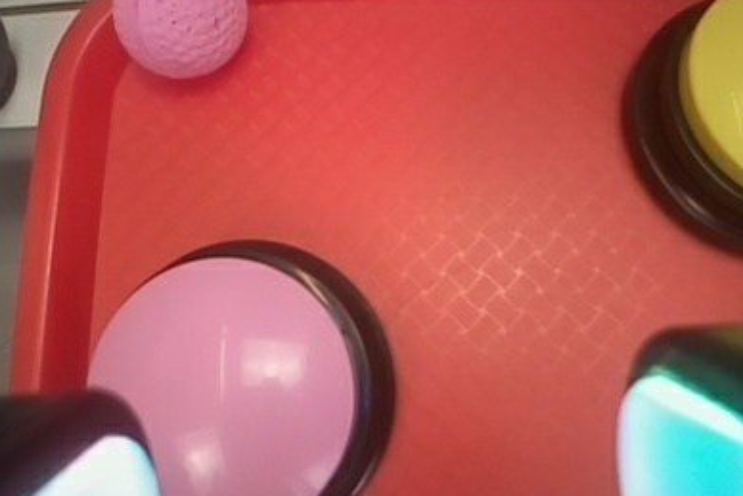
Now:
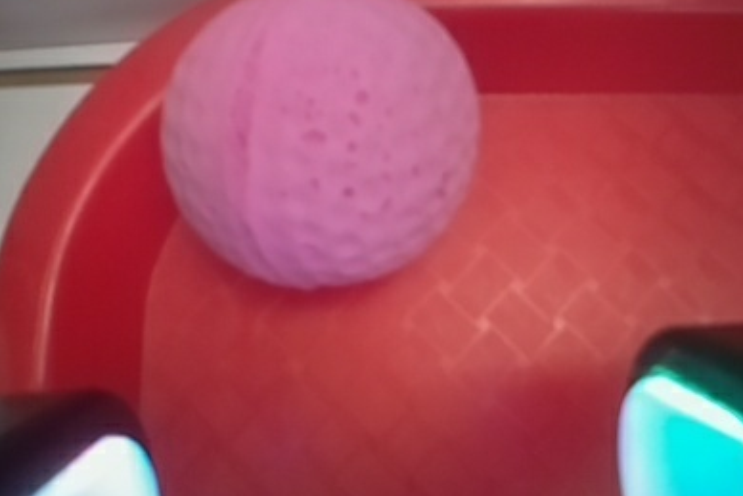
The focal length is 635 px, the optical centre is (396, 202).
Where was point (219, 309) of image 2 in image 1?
[146, 103]
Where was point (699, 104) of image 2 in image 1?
[381, 7]
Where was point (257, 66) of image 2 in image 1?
out of view
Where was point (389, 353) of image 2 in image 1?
[221, 120]
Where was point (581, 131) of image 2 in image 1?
[320, 21]
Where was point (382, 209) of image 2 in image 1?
[189, 33]
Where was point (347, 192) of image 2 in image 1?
[175, 25]
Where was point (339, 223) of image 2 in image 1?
[174, 38]
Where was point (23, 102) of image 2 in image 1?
[60, 21]
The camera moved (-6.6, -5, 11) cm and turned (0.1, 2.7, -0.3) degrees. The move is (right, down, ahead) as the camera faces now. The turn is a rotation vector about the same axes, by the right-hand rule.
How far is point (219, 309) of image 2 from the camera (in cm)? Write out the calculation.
In image 1: (146, 103)
Lens distortion: small
With the camera's turn undone = (146, 103) rotated by (-0.1, -2.7, 0.3) degrees = (111, 101)
Shift in y = 101 − 309 = -208 px
Pixels from centre = 101 − 202 = -101 px
Depth = (focal length × move down − pixels from centre × move ahead) ÷ shift = (635 × (-5) − (-101) × 11) ÷ (-208) = (-3175 − (-1111)) ÷ (-208) = -2064 ÷ (-208) = 9.9 cm
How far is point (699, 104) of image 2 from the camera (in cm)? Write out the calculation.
In image 1: (381, 7)
Lens distortion: small
With the camera's turn undone = (381, 7) rotated by (-0.1, -2.7, 0.3) degrees = (352, 8)
Shift in x = 352 − 699 = -347 px
Pixels from centre = 352 − 396 = -44 px
Depth = (focal length × move right − pixels from centre × move ahead) ÷ shift = (635 × (-6.6) − (-44) × 11) ÷ (-347) = (-4191 − (-484)) ÷ (-347) = -3707 ÷ (-347) = 10.7 cm
